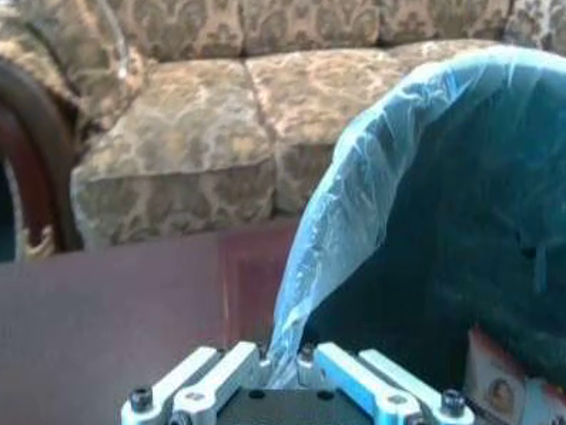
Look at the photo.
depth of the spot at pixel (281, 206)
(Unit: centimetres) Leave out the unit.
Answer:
125.3
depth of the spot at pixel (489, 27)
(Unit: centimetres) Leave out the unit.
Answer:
182.7
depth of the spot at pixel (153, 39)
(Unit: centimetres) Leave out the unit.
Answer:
155.6
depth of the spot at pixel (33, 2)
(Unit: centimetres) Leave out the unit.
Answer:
112.8
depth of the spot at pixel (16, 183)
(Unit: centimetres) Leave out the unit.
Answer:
112.1
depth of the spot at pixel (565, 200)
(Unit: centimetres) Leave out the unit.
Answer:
26.1
